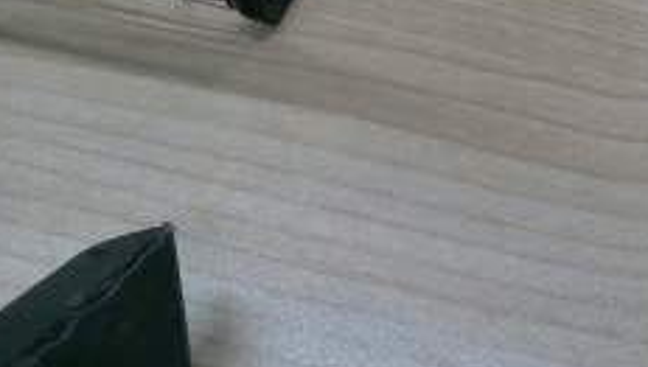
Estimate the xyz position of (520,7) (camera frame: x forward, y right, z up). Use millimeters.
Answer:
(126, 42, 38)

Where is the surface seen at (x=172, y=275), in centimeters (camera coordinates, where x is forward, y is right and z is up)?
(8.5, -2.0, -1.2)

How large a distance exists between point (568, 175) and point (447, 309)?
3.4 cm

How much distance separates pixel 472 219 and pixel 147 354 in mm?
56

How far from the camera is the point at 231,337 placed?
0.101 metres

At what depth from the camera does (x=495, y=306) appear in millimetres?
96

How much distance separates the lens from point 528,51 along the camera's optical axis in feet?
0.393

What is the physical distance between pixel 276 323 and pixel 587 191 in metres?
0.059

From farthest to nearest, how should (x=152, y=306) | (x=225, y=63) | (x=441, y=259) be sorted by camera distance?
(x=225, y=63)
(x=441, y=259)
(x=152, y=306)

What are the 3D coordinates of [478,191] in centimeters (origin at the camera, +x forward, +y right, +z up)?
(10.6, 2.8, -0.1)

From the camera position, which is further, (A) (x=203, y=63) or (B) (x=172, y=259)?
(A) (x=203, y=63)

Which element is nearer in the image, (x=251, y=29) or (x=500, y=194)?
(x=500, y=194)

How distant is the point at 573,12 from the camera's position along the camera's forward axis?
0.405 ft

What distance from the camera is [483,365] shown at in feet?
0.301

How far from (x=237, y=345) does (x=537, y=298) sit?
0.049m

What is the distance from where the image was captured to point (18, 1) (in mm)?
145

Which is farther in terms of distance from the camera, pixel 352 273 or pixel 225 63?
pixel 225 63

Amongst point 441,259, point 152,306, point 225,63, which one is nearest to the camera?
point 152,306

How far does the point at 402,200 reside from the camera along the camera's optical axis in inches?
4.25

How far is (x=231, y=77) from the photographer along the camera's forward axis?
127mm

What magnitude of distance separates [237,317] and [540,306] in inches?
1.95

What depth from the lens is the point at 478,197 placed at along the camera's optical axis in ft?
0.347

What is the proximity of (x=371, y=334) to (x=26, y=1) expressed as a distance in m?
0.106
